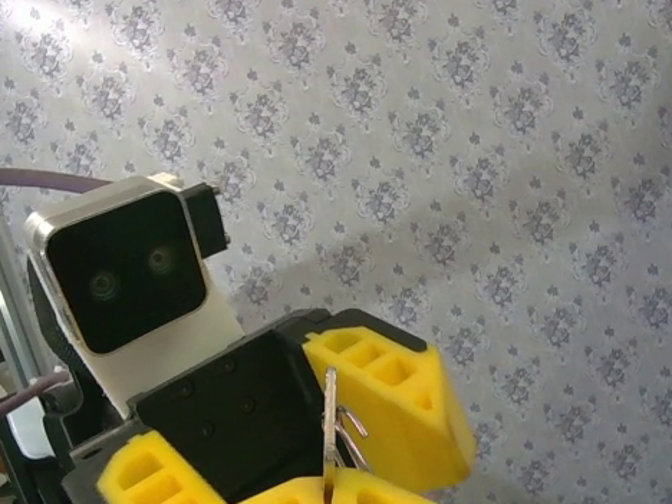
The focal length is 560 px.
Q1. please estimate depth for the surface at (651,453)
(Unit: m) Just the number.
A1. 0.703

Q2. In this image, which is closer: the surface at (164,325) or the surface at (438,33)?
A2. surface at (164,325)

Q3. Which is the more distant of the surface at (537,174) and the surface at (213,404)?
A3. surface at (537,174)

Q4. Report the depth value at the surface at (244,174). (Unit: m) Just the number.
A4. 0.675

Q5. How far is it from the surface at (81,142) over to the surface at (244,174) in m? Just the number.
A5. 0.205

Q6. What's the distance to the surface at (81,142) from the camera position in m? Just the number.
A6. 0.679

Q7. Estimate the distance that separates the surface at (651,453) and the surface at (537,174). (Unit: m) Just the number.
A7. 0.385

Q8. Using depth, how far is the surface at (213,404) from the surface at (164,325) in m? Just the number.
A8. 0.030

